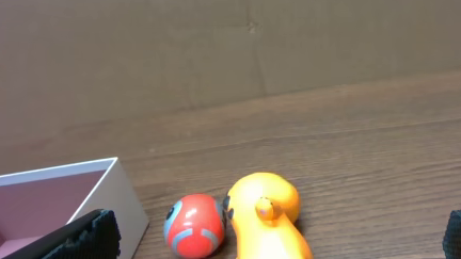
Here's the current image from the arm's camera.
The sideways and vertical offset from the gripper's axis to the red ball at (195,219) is 2.9 inches left and 6.0 inches down.
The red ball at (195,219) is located 9.4 inches from the end effector's fingertips.
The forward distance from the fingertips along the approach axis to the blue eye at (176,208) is 7.0 inches.
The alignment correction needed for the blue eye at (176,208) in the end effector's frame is 3.7 inches left and 5.9 inches down.
